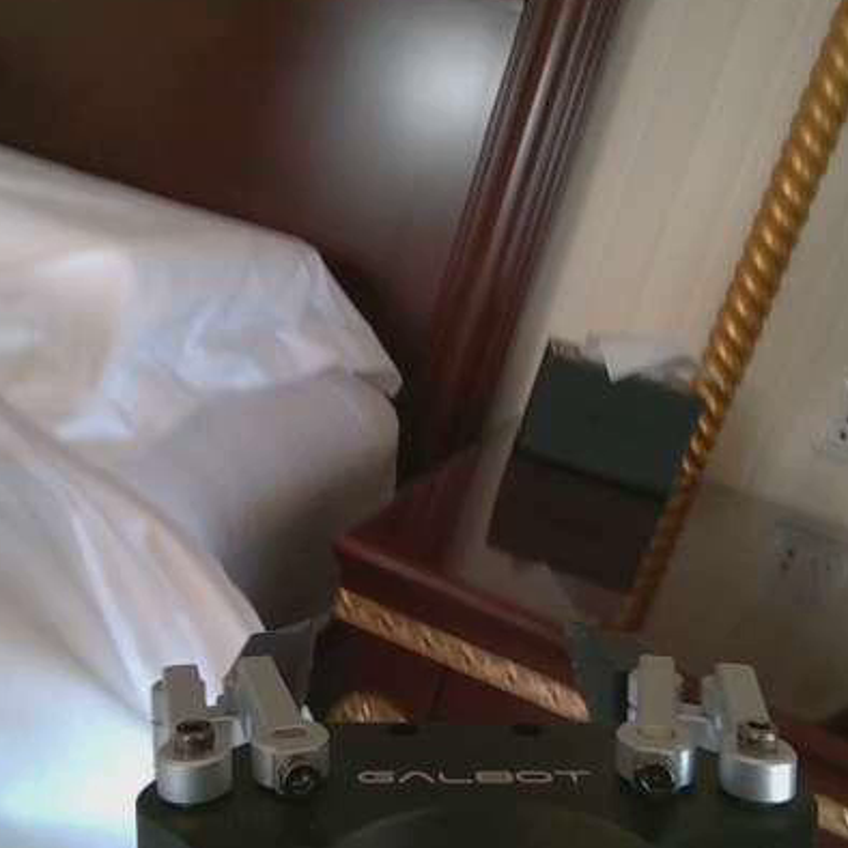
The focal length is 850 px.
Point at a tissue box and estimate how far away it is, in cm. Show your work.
Pixel: (625, 429)
Opposite edges: (588, 475), (624, 378)
Apparent size = sqrt((624 - 588)^2 + (475 - 378)^2) = 103 px
Actual size ≈ 9.6 cm
Distance = focal length * actual size / apparent size = 850 * 9.6 / 103 = 79.2 cm
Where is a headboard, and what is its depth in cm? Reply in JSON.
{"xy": [358, 93], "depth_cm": 91.5}
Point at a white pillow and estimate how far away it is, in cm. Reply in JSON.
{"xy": [108, 304], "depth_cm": 61.2}
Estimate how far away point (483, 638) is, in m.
0.540
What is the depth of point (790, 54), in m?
0.864
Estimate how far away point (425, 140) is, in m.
0.907
